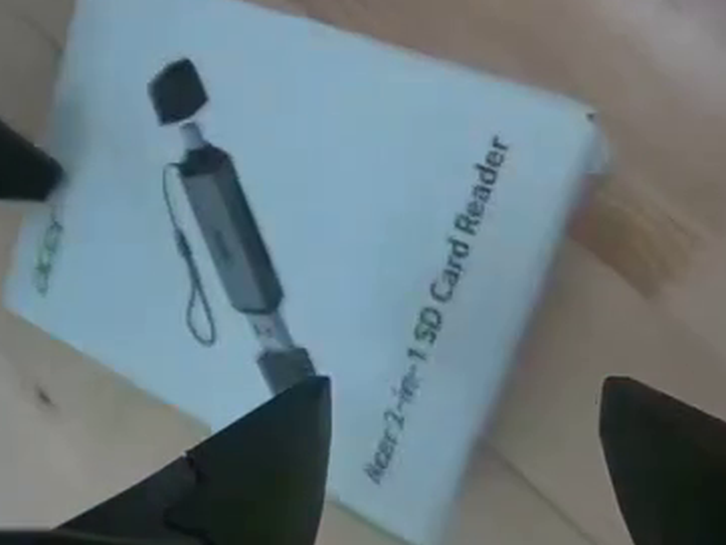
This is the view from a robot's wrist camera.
In this picture, how far from the camera is the spot at pixel (415, 308)?
12.9 cm.
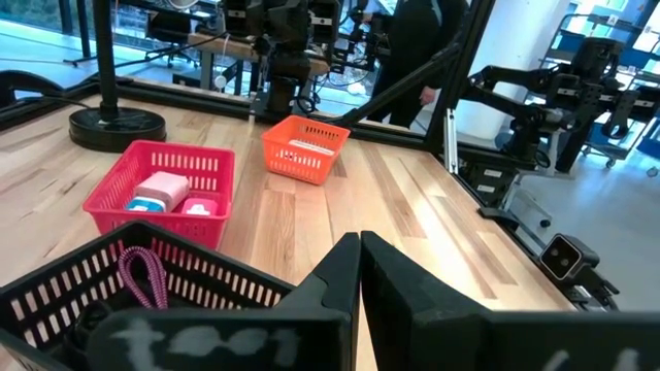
In this picture, how far from the camera is the spot at pixel (615, 201)?
344.4 cm.
